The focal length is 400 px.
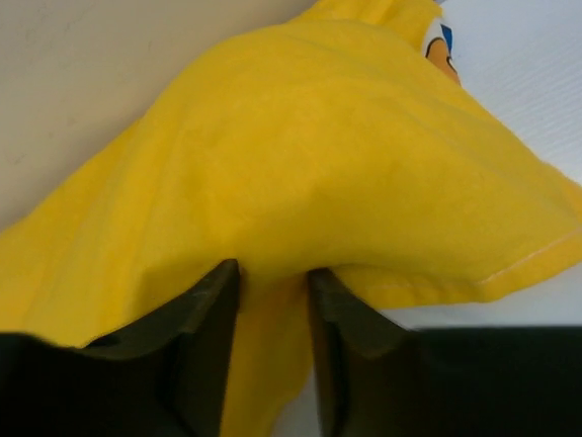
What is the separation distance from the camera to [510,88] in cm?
19.8

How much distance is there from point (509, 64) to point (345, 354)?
0.195 m

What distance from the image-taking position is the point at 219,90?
15.1cm

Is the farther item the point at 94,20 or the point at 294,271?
the point at 94,20

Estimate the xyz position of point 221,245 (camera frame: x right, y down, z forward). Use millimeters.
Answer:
(-26, 10, 149)

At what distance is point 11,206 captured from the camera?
354 millimetres

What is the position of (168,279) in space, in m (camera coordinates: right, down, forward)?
(-0.049, 0.025, 0.157)

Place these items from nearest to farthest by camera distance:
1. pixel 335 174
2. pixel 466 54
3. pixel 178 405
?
pixel 178 405
pixel 335 174
pixel 466 54

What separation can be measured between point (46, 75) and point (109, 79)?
1.52 inches

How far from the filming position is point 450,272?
154mm

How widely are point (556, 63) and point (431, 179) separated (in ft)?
0.381

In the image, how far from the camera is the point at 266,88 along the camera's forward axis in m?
0.143

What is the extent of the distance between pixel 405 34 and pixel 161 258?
16.9 cm

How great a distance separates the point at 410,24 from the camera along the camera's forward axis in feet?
0.690

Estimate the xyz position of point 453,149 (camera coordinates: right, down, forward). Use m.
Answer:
(0.056, -0.024, 0.137)

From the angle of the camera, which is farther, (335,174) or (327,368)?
(335,174)

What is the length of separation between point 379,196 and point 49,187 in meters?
0.329

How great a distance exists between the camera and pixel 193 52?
0.280m

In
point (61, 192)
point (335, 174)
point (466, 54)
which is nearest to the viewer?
point (335, 174)

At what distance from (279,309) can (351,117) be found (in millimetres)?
80

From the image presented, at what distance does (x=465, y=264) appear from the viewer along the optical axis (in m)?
0.150

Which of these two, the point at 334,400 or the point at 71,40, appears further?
the point at 71,40

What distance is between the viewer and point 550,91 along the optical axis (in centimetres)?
19.2
